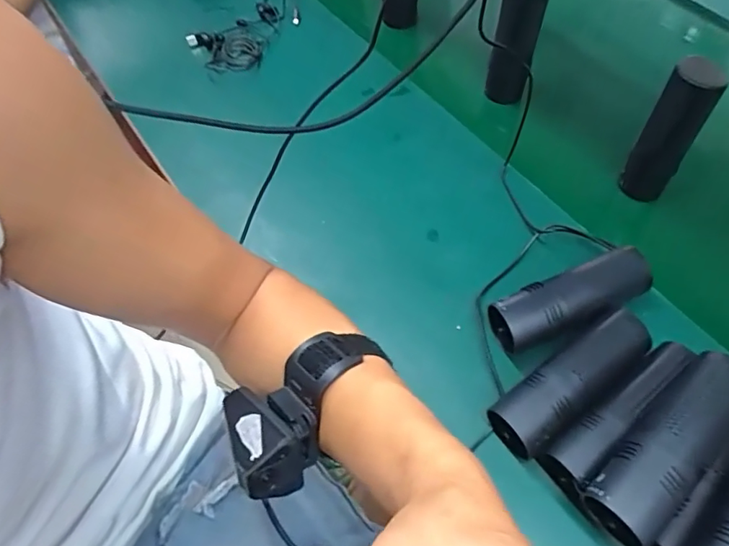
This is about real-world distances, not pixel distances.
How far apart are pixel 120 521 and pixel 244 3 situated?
0.762 metres

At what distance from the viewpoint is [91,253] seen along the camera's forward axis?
0.250 metres

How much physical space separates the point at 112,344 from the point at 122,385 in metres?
0.034

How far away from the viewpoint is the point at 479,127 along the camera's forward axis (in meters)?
0.722

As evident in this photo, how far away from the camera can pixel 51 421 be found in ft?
1.113

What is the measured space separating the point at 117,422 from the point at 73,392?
0.041 m

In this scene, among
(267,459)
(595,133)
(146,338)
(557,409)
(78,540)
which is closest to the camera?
(267,459)

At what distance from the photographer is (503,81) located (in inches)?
26.70

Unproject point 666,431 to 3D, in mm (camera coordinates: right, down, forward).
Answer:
(227, 119, 349)

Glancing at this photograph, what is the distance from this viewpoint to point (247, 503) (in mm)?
371

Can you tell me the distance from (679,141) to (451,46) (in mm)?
317

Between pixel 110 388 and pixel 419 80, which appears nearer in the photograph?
pixel 110 388

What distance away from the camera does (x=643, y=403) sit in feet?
1.283

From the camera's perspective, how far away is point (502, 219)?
582 millimetres

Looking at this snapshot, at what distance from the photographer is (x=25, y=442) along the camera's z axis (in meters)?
0.328

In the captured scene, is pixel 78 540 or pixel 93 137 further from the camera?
pixel 78 540

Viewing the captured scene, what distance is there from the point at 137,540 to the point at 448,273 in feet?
1.176

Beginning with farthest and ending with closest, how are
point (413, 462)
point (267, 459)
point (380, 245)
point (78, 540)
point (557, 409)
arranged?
point (380, 245) > point (557, 409) > point (78, 540) > point (267, 459) > point (413, 462)

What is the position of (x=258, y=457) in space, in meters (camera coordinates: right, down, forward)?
(-0.048, 0.089, 0.258)

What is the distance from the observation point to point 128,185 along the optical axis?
256 millimetres

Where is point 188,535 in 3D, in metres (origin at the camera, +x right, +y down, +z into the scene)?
(-0.113, 0.176, 0.365)

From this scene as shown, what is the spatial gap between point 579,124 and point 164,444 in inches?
25.47

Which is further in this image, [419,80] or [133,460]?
[419,80]
